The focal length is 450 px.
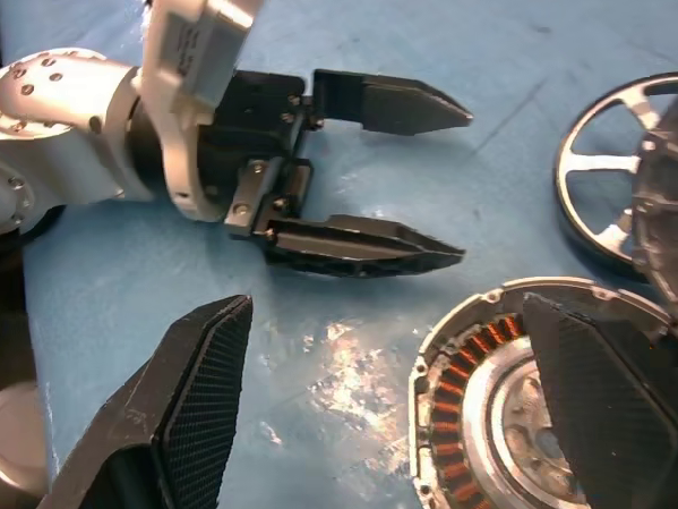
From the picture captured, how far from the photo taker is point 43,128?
0.179m

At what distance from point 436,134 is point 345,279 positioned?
0.094 meters

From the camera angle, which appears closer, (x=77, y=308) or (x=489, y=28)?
(x=77, y=308)

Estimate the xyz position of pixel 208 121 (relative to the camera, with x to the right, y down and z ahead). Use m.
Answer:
(-0.049, -0.050, 0.168)

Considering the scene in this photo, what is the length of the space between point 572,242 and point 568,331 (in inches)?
4.74

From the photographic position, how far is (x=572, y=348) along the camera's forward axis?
8.4cm

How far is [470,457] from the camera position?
0.133 metres

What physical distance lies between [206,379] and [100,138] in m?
0.148

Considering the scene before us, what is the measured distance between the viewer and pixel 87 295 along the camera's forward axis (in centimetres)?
21.3

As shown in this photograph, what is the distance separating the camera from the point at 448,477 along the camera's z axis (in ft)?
0.425

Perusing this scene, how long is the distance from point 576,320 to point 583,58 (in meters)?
0.212

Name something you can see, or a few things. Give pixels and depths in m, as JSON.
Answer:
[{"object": "motor housing", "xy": [512, 405], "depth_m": 0.138}]

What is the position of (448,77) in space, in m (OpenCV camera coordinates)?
(0.061, -0.099, 0.251)

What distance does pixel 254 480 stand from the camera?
0.161m

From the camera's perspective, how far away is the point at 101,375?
0.633 feet

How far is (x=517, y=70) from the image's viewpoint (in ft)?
0.793

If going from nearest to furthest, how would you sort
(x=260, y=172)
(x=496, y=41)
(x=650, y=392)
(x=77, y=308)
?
(x=650, y=392) < (x=260, y=172) < (x=77, y=308) < (x=496, y=41)

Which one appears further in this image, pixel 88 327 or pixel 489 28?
pixel 489 28
